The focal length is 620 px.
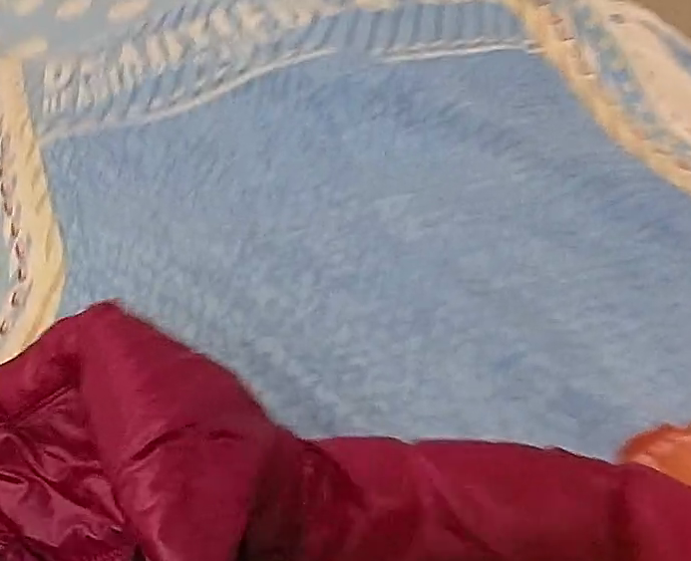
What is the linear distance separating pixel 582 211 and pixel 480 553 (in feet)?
0.481

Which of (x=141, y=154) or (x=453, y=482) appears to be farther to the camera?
(x=141, y=154)

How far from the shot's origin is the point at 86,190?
0.243m

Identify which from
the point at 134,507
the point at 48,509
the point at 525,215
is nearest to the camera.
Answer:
the point at 134,507

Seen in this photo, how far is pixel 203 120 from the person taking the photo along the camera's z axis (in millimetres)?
265

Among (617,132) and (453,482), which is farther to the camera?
(617,132)

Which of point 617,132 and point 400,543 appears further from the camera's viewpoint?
point 617,132

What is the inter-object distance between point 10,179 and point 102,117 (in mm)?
54

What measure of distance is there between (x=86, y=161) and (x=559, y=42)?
0.248 meters

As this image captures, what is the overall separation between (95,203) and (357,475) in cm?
16.7

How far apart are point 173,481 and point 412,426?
0.091 meters

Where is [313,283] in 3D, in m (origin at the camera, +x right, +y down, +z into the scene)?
(-0.011, 0.001, 0.207)

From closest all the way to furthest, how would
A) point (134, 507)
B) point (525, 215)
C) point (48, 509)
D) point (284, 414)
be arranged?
point (134, 507), point (48, 509), point (284, 414), point (525, 215)

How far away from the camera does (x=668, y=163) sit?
0.244 m

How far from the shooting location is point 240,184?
0.781 ft

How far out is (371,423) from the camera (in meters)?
0.176

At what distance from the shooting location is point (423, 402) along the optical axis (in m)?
0.179

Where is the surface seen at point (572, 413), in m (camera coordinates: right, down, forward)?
(0.071, 0.037, 0.175)

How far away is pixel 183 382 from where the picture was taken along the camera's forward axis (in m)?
0.116

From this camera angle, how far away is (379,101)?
0.266 metres

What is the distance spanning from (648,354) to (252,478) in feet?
0.478

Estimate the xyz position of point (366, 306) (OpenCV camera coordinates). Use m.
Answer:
(0.007, 0.008, 0.201)

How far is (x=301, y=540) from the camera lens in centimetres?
11.9
